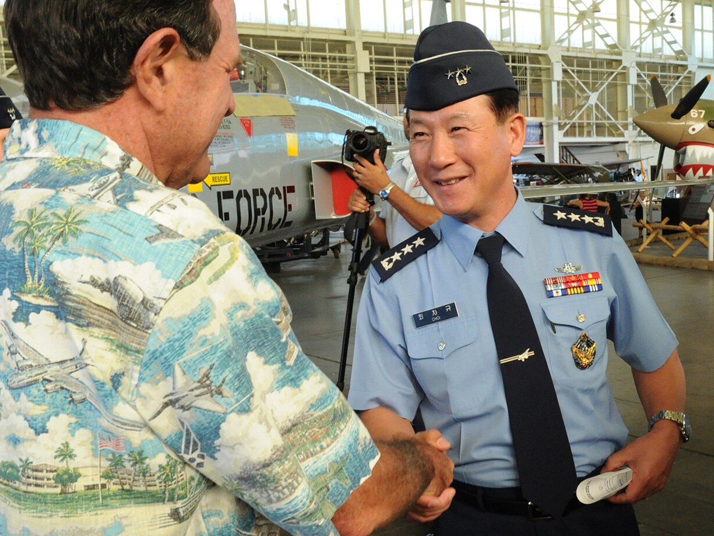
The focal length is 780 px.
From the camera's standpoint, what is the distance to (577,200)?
14365 mm

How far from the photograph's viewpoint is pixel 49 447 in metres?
0.98

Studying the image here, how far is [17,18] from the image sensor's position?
1.09m

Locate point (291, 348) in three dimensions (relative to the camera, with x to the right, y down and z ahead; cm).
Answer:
(-8, 10, 100)

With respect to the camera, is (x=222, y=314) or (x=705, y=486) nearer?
(x=222, y=314)

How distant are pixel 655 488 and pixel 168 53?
1315mm

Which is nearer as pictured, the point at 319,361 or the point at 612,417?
the point at 612,417

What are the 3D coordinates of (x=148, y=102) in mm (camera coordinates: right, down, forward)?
(-281, -224, 1116)

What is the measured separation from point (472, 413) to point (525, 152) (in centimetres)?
2490

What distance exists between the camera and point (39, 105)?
112cm

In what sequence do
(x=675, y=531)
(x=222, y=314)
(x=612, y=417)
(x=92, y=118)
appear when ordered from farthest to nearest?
1. (x=675, y=531)
2. (x=612, y=417)
3. (x=92, y=118)
4. (x=222, y=314)

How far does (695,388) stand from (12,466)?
5504mm

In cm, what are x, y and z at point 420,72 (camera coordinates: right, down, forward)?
(15, -44, 177)

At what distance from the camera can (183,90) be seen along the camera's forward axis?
44.5 inches

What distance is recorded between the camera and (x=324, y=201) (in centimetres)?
675

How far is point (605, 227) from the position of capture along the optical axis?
184cm

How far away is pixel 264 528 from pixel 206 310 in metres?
0.39

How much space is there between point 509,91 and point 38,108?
3.46 feet

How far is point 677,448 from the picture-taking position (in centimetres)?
169

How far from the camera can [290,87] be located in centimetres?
744

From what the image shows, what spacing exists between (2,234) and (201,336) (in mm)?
288

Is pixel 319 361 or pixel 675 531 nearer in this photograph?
pixel 675 531

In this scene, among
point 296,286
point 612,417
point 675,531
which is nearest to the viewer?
point 612,417
